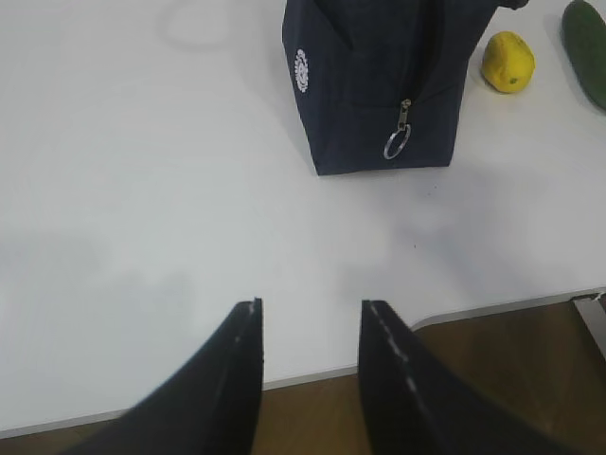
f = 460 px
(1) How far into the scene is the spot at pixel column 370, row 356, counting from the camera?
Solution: 103 mm.
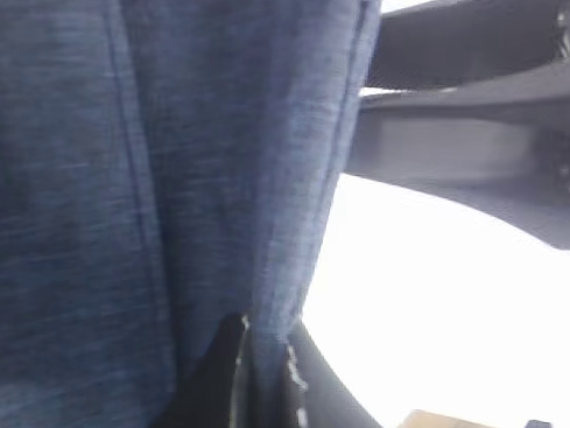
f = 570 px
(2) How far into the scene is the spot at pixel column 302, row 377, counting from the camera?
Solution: 91 mm.
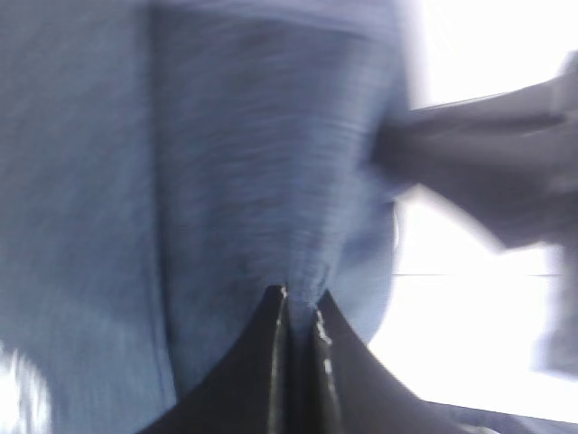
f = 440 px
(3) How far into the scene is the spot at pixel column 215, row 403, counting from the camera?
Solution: 68 mm.
